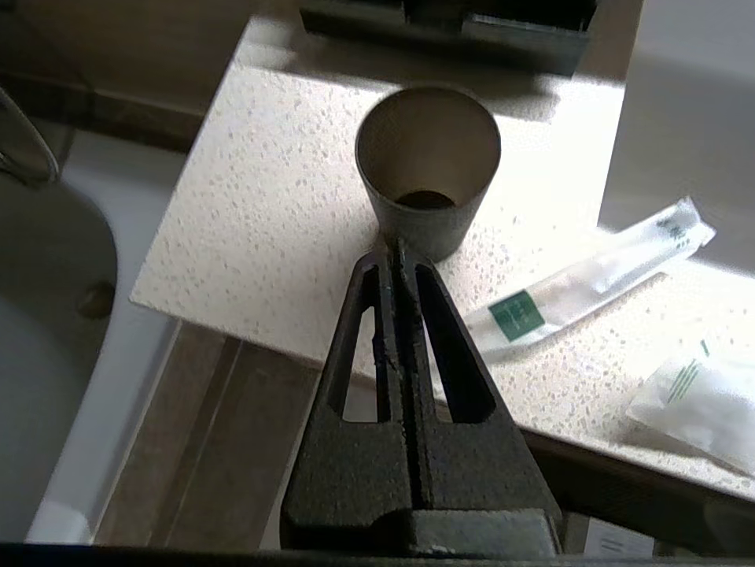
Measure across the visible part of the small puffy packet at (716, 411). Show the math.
Real size ≈ 5.7 cm
Edge pixels: (698, 449), (741, 360)
Size in pixels = √((741 - 698)² + (449 - 360)²) = 99 px
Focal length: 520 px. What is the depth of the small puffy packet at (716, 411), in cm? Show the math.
Distance from the camera = focal length × real size / size in pixels = 520 × 5.7 / 99 = 29.9 cm
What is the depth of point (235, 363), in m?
0.712
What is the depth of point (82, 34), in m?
0.672
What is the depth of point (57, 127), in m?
0.767
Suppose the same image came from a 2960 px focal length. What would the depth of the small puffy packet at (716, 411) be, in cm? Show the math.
Distance from the camera = focal length × real size / size in pixels = 2960 × 5.7 / 99 = 170.4 cm
